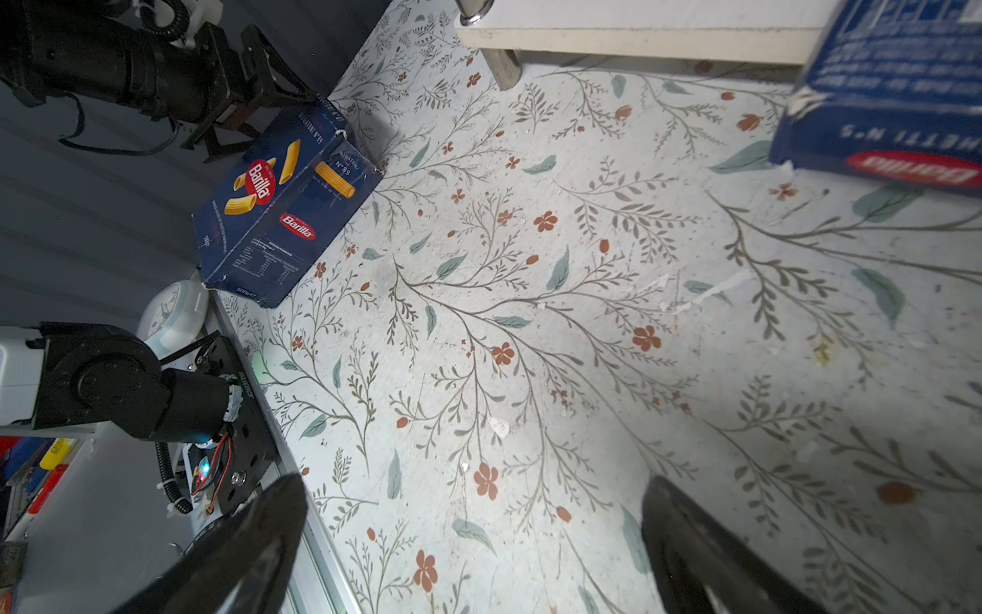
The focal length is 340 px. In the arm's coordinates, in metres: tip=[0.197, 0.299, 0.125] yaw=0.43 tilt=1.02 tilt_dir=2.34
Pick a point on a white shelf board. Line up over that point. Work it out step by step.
White shelf board: at (741, 30)
Going straight down, the gripper lands at: (579, 495)
Offset right in the image ≈ 0.115 m
Offset up in the image ≈ 0.177 m
Image right, in the arm's axes = (cos(yaw), sin(yaw)) = (cos(0.43), sin(0.43)) = (0.909, 0.417)
Image up, in the arm's axes = (-sin(yaw), cos(yaw)) = (-0.417, 0.909)
Move = offset right × image right + offset up × image up = 0.115 × (0.909, 0.417) + 0.177 × (-0.417, 0.909) = (0.031, 0.209) m
New position = tip + move = (0.197, 0.299) + (0.031, 0.209) = (0.228, 0.508) m
Length of the move = √(0.031² + 0.209²) = 0.211 m
Lined up to begin with (within 0.02 m)? 0.211 ≥ 0.02, so no
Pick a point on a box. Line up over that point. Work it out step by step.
Box: at (302, 182)
Going straight down, the gripper lands at: (579, 495)
Offset right in the image ≈ -0.215 m
Offset up in the image ≈ 0.246 m
Image right, in the arm's axes = (cos(yaw), sin(yaw)) = (cos(0.43), sin(0.43)) = (0.909, 0.417)
Image up, in the arm's axes = (-sin(yaw), cos(yaw)) = (-0.417, 0.909)
Move = offset right × image right + offset up × image up = -0.215 × (0.909, 0.417) + 0.246 × (-0.417, 0.909) = (-0.298, 0.134) m
New position = tip + move = (0.197, 0.299) + (-0.298, 0.134) = (-0.101, 0.433) m
Length of the move = √((-0.298)² + 0.134²) = 0.327 m
Lined up to begin with (within 0.02 m)? 0.327 ≥ 0.02, so no
